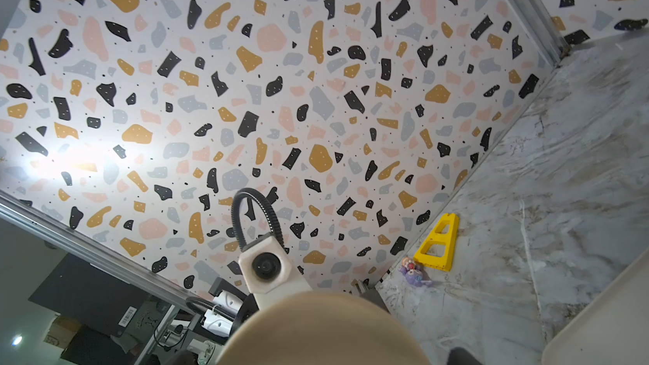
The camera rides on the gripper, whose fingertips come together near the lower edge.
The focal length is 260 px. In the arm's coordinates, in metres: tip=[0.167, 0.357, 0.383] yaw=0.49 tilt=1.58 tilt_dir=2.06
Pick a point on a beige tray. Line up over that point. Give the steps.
Beige tray: pixel (619, 363)
Spot straight below the gripper: (322, 362)
Offset right in the image ≈ 0.079 m
Offset up in the image ≈ 0.127 m
Image right, in the arm's axes = (cos(yaw), sin(yaw)) = (cos(0.49), sin(0.49)) = (0.882, 0.471)
Image up, in the arm's axes = (-sin(yaw), cos(yaw)) = (-0.471, 0.882)
Move = offset right · image right + offset up · image up = 0.079 · (0.882, 0.471) + 0.127 · (-0.471, 0.882) = (0.010, 0.149) m
New position = tip + move = (0.167, 0.357) + (0.010, 0.149) = (0.177, 0.506) m
Distance to move = √(0.010² + 0.149²) = 0.149 m
Lined up already (within 0.02 m)? 0.149 ≥ 0.02, so no
